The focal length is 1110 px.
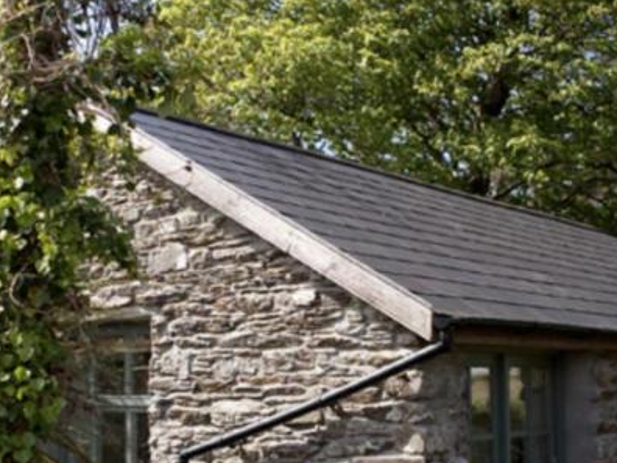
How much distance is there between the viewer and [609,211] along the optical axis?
22177 millimetres

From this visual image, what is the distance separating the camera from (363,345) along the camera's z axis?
24.2 ft

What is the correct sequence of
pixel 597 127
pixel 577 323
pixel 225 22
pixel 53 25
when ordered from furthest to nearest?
pixel 225 22 > pixel 597 127 > pixel 577 323 > pixel 53 25

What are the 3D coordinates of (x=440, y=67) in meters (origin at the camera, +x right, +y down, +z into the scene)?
(2.44, -3.04, 20.63)

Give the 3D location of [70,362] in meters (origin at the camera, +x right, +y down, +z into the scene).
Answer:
(-1.52, 0.84, 7.15)

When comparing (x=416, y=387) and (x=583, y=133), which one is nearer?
(x=416, y=387)

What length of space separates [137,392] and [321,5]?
13830 mm

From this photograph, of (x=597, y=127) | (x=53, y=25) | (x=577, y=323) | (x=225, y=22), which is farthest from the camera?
(x=225, y=22)

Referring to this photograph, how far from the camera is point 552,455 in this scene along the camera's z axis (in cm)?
908

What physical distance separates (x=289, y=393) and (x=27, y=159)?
2.45 m

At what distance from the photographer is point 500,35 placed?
68.3 feet

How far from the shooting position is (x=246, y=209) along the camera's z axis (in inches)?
314

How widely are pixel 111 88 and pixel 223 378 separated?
2.46 meters

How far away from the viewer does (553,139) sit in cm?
1997

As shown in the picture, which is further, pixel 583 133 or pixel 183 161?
pixel 583 133

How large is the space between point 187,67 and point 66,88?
1.02 m

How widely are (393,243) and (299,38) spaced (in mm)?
12785

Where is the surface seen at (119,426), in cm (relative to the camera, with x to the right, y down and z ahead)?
(-154, 158, 908)

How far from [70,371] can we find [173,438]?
154cm

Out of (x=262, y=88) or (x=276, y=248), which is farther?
(x=262, y=88)

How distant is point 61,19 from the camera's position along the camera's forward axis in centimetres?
682

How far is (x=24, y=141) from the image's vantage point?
670 cm

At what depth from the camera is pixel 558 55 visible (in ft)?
65.4
